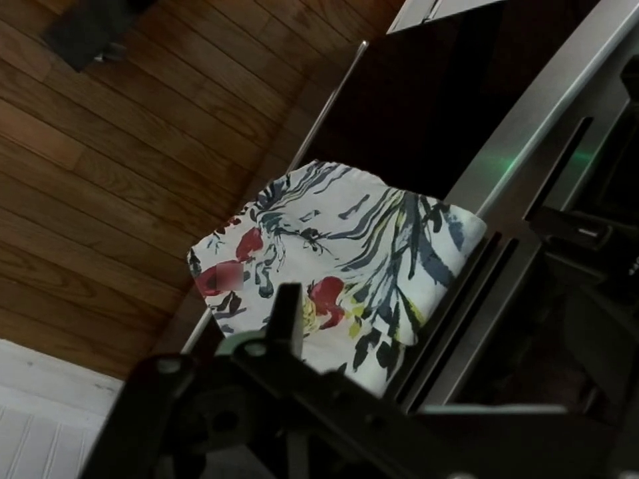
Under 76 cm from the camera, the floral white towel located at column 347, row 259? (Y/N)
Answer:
Y
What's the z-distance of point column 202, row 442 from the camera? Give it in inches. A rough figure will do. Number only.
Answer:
5
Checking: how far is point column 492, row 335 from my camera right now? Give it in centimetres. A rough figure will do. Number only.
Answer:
31
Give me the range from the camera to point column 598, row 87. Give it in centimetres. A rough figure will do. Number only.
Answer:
31
